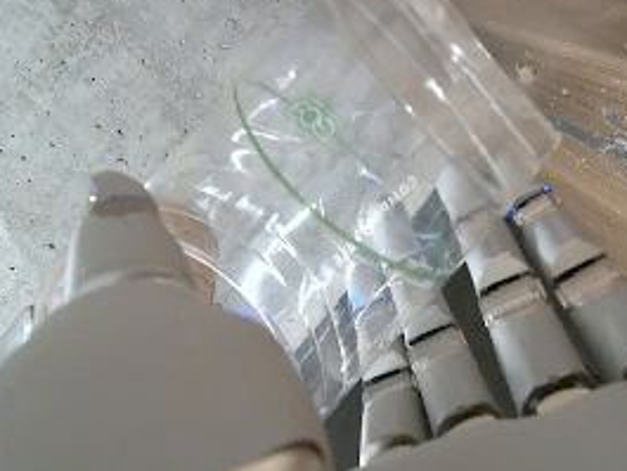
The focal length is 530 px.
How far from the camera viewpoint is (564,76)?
1.031 feet

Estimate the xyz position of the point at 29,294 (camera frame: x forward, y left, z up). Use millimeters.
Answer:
(941, 463, -96)

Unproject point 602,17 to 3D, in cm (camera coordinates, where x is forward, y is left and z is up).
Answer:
(23.4, -13.2, 9.1)

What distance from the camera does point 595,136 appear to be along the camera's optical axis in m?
0.333

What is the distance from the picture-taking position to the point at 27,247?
911 mm

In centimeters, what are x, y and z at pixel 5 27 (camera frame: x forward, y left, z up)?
(79.6, 40.3, 25.1)

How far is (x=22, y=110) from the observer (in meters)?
0.835

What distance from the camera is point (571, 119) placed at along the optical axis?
13.75 inches

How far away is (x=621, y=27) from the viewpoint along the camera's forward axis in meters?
0.225

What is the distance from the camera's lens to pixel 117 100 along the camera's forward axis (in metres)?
0.854

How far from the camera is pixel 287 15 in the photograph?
85.9 cm

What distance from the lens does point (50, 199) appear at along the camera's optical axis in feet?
2.916
